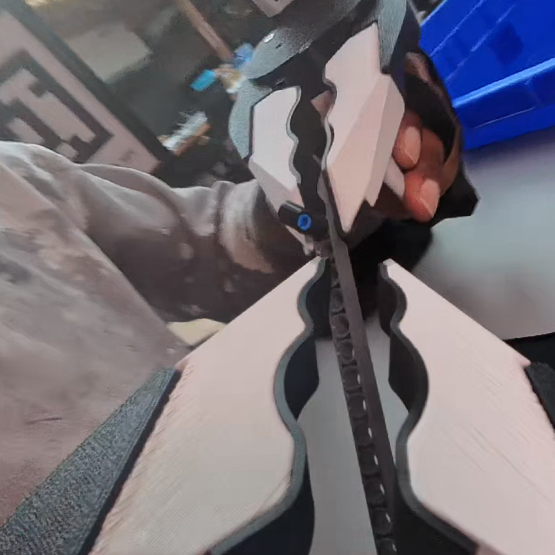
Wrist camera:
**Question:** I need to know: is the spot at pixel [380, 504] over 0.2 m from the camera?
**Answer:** No

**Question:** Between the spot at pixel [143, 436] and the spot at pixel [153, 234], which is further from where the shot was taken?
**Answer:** spot at pixel [153, 234]

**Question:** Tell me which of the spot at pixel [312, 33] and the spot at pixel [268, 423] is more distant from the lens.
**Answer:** spot at pixel [312, 33]

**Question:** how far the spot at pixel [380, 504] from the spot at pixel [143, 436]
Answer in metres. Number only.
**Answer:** 0.075

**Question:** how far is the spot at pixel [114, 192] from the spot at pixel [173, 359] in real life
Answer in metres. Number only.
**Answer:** 0.152

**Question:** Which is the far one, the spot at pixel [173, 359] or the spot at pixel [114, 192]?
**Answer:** spot at pixel [114, 192]

